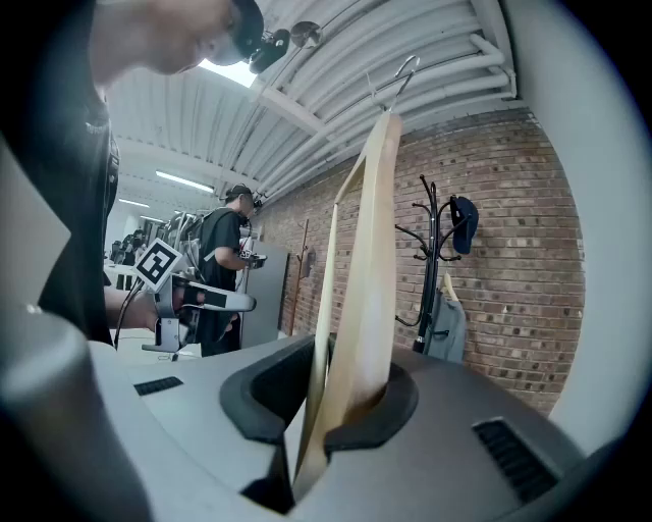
If I'm looking through this camera, how far away is the spot at pixel 400,277, in feet?
~3.3ft
The spot at pixel 443,160 is how far from the camera, in feet?
~2.7ft
I want to know how far the spot at pixel 270,270 is from the camera. Give it in feet.
~6.1ft
In terms of depth, which comes first from the camera: the spot at pixel 273,316 or the spot at pixel 349,240?
The spot at pixel 349,240
I want to know how far the spot at pixel 363,137 is from the camera. Give it in feet.
~4.1ft
What distance is the spot at pixel 337,272 from the camera at, in feet?
~4.7ft
How far do you reckon the spot at pixel 273,316 is from the spot at pixel 400,277, in feet?
~5.4ft
